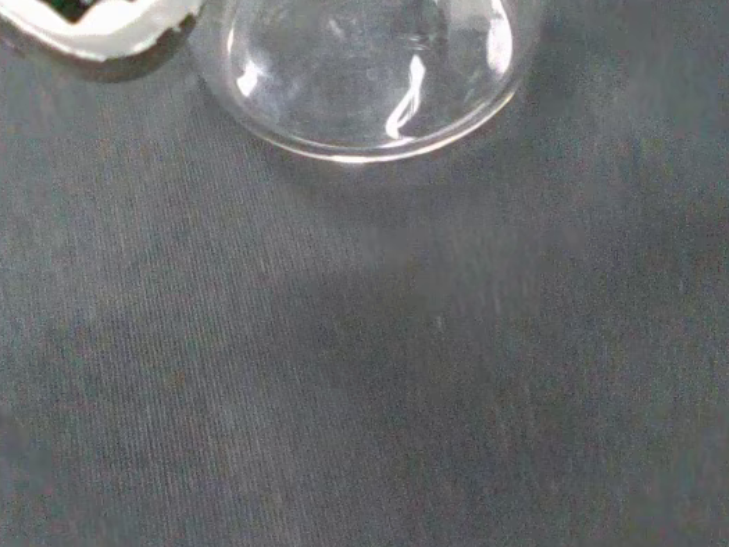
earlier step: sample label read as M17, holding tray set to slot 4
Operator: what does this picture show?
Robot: it shows a mostly empty dark grey surface with a shiny transparent container and a bit of a black and white object cut off at the top edge.
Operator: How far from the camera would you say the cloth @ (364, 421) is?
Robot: 164mm
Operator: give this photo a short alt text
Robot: a clear rounded container and part of a dark and white object at the top of a dark grey surface.
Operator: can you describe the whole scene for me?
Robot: a clear, rounded see-through container is partly in view at the top, with bright reflections on it. in the top left corner there's part of a dark object with a whitish, uneven edge. the rest is a plain dark grey surface with a fine, fabric-like texture.
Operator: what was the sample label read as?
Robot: it was M17
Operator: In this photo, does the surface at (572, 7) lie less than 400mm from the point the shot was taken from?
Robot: yes
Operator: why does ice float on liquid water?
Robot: ice is less dense than liquid water because its molecules spread out into an open crystal structure when it freezes.
